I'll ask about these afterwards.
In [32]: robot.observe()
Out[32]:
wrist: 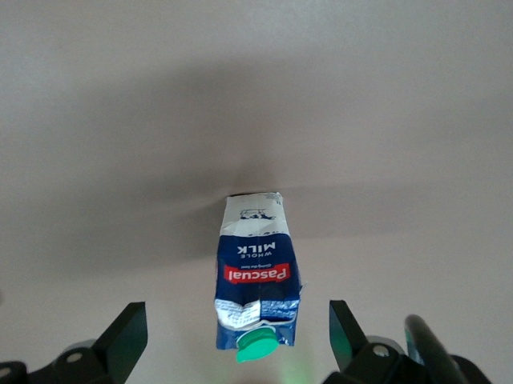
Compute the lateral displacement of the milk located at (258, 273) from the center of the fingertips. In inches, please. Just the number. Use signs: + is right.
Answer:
+0.5
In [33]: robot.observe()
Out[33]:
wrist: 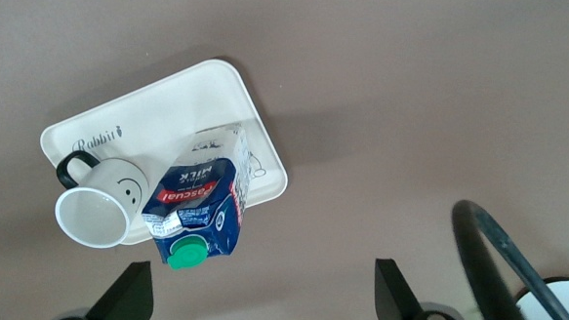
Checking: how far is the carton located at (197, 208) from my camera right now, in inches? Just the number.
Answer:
12.9
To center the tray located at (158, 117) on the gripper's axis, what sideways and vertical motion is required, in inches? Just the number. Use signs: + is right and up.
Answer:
[-6.3, +1.3]
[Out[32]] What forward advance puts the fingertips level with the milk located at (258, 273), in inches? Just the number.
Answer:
3.7
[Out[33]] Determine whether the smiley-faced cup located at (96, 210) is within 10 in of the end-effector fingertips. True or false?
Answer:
False
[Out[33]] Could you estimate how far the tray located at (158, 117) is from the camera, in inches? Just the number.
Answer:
20.0
